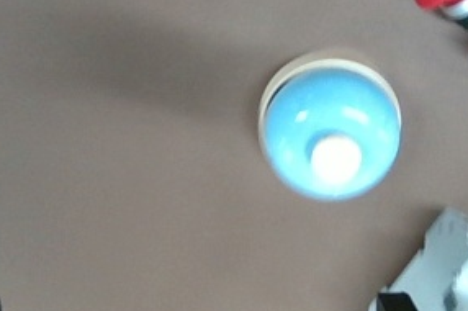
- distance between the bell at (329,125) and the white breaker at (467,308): 9.8 centimeters.
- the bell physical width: 5.9 centimeters.
